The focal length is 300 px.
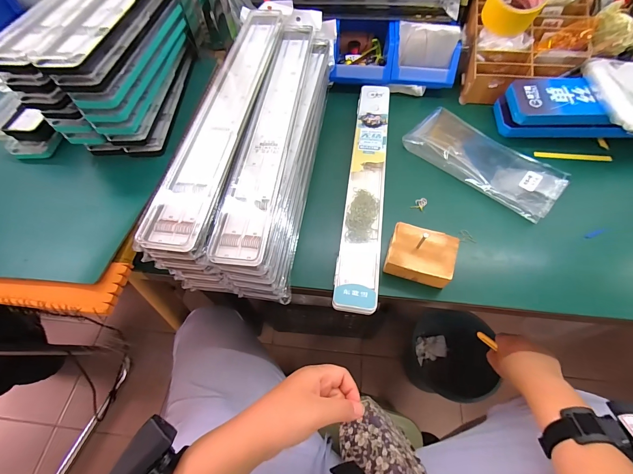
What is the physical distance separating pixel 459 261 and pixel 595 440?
0.226 metres

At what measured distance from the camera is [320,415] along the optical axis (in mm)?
273

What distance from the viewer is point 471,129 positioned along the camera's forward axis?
0.558m

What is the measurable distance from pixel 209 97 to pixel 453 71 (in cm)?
45.4

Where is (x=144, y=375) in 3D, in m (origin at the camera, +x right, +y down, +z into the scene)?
(-0.585, 0.472, 1.016)

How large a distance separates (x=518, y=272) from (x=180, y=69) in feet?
2.097

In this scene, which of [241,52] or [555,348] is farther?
[555,348]

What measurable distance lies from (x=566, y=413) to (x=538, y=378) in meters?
0.049

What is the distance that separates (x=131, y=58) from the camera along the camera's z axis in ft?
1.327

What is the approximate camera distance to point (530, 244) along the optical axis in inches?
17.54

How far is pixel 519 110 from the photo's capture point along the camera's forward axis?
0.495 metres

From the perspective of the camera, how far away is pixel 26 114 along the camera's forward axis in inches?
18.52

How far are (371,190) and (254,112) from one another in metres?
0.211

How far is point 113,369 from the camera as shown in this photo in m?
1.016

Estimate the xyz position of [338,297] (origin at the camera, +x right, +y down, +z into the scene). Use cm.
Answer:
(2.8, 7.7, 38.3)

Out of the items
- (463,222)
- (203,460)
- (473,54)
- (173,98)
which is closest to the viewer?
(203,460)

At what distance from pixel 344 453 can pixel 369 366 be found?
65.4 centimetres

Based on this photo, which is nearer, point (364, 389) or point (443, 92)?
point (443, 92)

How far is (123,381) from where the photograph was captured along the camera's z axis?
1.016m

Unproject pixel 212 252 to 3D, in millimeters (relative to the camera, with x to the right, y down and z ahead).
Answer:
(-109, 16, 311)

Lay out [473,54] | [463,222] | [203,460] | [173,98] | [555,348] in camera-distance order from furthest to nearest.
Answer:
[555,348], [473,54], [173,98], [463,222], [203,460]

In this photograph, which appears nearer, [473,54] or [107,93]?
[107,93]

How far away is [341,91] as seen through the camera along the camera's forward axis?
63.3cm
